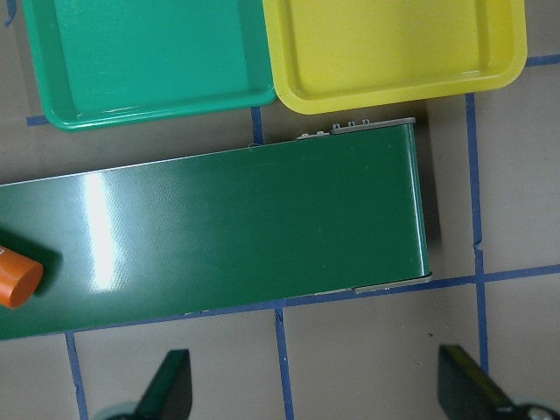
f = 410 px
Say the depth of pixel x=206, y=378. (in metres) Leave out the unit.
0.481
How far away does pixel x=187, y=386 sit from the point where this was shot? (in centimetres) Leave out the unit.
14.1
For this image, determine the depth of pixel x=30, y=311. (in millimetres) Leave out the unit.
395
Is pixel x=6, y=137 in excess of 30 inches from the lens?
No.
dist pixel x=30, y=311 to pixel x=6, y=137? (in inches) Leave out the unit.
7.6
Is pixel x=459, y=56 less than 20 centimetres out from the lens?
No.
